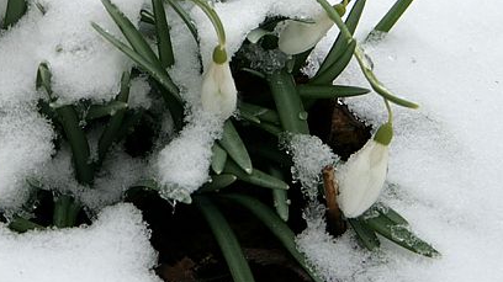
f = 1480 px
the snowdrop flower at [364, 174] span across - 1.2 centimeters.
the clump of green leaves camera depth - 41.2 centimeters.
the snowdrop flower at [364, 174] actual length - 2.7 centimeters.
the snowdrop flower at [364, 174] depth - 39.4 centimeters.
